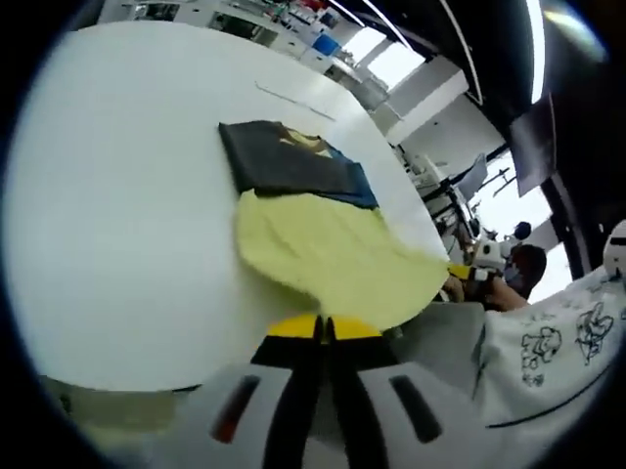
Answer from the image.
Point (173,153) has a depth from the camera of 222 millimeters.
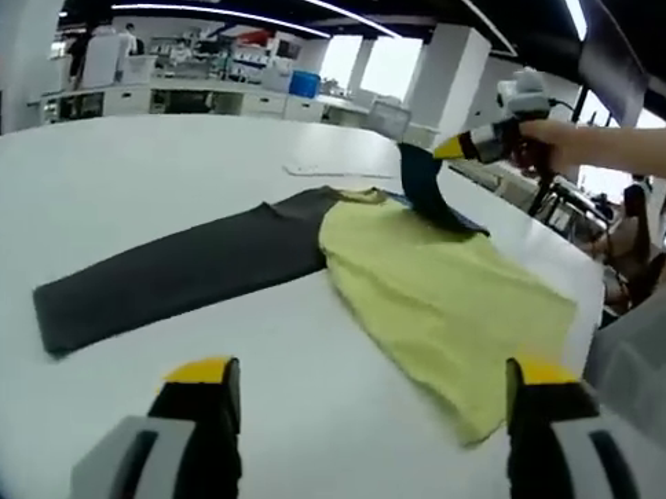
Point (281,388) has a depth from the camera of 189 millimeters.
